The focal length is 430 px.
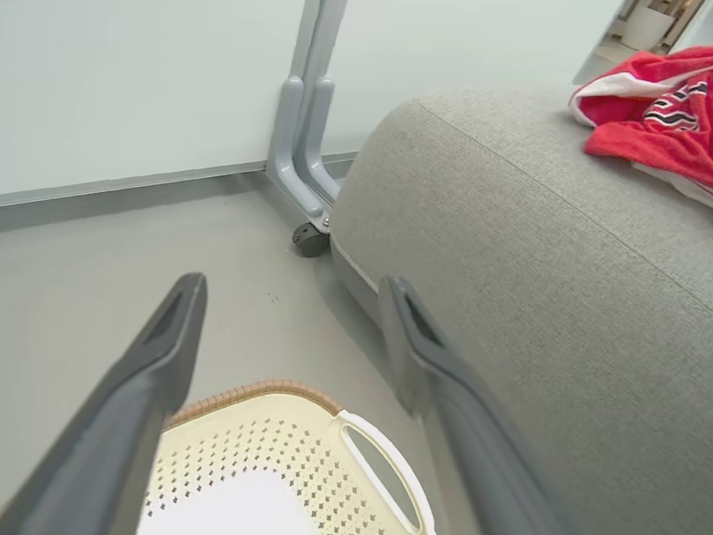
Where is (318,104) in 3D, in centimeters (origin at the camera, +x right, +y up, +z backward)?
(-6.5, 28.1, -74.6)

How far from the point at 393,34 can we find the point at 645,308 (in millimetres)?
611

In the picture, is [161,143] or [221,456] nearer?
[221,456]

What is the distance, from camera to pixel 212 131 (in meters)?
0.66

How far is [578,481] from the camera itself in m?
0.41

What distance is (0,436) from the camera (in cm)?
37.1

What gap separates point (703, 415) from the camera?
348 mm

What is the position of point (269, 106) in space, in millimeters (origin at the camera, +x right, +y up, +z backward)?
(-142, 265, -699)

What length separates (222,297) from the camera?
1.982ft

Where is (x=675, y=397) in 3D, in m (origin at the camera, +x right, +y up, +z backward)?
(0.235, -0.096, -0.357)

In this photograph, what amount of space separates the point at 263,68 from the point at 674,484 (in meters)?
0.67

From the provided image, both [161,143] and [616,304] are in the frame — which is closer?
[616,304]

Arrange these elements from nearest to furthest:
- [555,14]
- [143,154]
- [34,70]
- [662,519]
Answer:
1. [662,519]
2. [34,70]
3. [143,154]
4. [555,14]

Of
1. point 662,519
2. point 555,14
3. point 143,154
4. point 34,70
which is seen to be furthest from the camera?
point 555,14

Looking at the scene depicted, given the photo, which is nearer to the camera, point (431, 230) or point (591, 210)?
point (591, 210)

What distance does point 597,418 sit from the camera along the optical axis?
0.39 m

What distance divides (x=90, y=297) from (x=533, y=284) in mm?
515

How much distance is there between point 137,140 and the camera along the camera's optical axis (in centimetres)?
58.2

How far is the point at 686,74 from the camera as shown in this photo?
0.44m

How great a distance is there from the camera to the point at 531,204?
1.394ft

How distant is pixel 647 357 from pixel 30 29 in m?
0.66

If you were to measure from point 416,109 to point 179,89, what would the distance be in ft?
1.07

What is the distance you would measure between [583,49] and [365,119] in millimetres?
735
